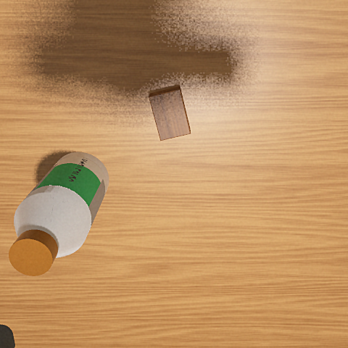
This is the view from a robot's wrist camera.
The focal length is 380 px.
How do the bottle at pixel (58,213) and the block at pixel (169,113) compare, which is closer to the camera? bottle
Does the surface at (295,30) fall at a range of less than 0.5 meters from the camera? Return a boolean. true
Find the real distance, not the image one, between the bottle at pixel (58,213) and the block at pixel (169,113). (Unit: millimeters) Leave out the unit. 136
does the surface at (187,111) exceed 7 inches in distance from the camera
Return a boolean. true
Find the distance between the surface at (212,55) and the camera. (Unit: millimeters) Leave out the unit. 355
